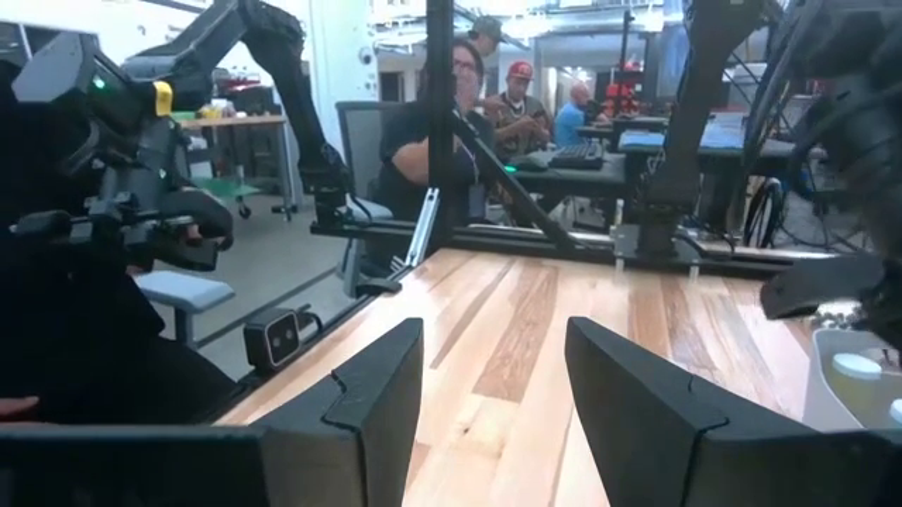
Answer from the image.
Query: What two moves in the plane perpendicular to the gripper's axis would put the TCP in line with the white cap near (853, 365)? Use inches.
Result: 10.7 right, 5.1 down
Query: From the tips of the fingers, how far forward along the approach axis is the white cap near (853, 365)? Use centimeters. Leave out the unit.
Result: 17.7
